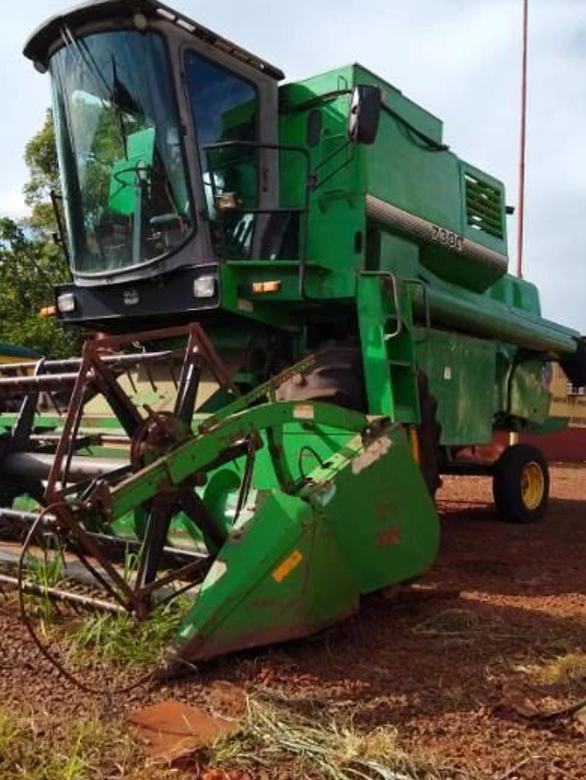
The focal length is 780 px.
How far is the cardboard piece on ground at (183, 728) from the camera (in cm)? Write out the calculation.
Edge pixels: (148, 752), (232, 720)
True span ≈ 26.4 cm
Span in the image = √((232 − 148)² + (752 − 720)²) = 90 px
Distance from the camera = focal length × true span ÷ span in the image = 780 × 26.4 ÷ 90 = 228.8 cm
